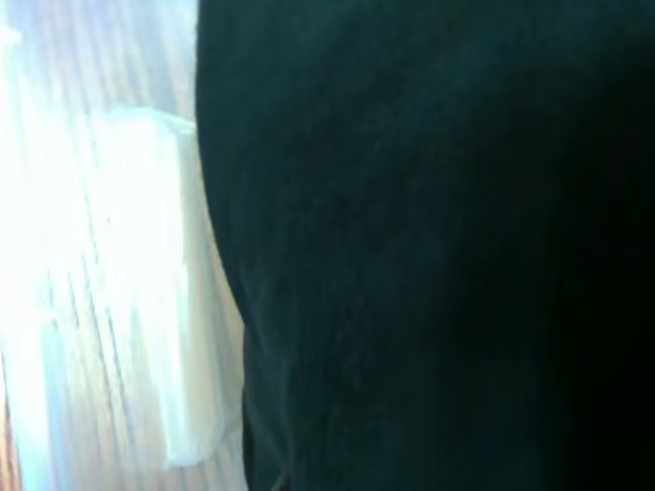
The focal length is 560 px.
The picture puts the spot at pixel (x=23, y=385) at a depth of 0.248 metres.
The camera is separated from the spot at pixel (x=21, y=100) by 0.246 metres.
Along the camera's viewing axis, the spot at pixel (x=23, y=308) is 0.247 metres out.
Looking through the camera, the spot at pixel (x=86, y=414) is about 0.246 metres away.
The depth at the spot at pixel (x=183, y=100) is 0.241 metres.
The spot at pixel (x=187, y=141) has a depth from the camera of 0.241 metres.
